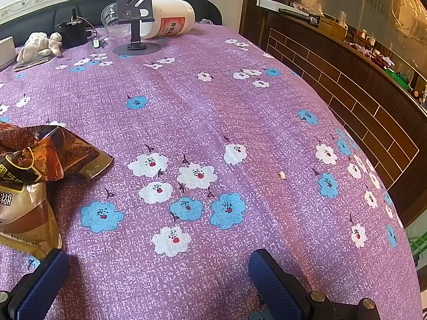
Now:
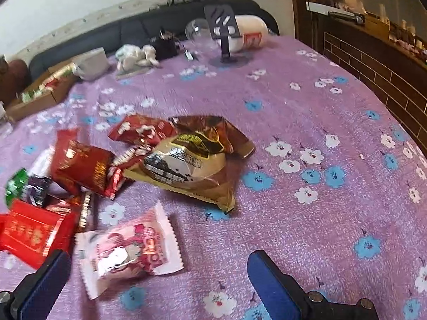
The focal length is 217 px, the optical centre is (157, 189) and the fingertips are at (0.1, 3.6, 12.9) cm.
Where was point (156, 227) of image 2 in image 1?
out of view
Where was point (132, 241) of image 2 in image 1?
out of view
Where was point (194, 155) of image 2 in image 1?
[3, 188]
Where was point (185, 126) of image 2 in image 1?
[6, 146]
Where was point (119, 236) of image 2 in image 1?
out of view
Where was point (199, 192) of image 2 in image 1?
[16, 235]
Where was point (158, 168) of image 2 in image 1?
out of view
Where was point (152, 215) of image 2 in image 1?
out of view
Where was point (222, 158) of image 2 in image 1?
[40, 190]
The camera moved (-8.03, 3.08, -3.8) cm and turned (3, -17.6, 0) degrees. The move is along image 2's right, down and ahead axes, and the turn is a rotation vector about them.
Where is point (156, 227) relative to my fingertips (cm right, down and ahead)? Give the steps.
In image 1: out of view, so can't triangulate
Estimated depth ≈ 14.6 cm
Right of the camera = (x - centre x) * depth / focal length = (156 - 157) * 14.6 / 217 = -0.1 cm
Down from the camera = (y - centre y) * depth / focal length = (227 - 189) * 14.6 / 217 = 2.6 cm
Offset = (right, down, depth) - fingertips = (-0.1, 2.6, 14.6) - (0.1, 3.6, 12.9) = (-0.2, -1.0, 1.7) cm
Is that point where the fingertips would close? no
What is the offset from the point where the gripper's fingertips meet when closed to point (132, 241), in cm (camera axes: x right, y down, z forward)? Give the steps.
In image 1: out of view, so can't triangulate
Estimated depth ≈ 13.8 cm
Right of the camera = (x - centre x) * depth / focal length = (132 - 157) * 13.8 / 217 = -1.6 cm
Down from the camera = (y - centre y) * depth / focal length = (241 - 189) * 13.8 / 217 = 3.3 cm
Offset = (right, down, depth) - fingertips = (-1.6, 3.3, 13.8) - (0.1, 3.6, 12.9) = (-1.7, -0.3, 0.9) cm
Is that point where the fingertips would close? maybe
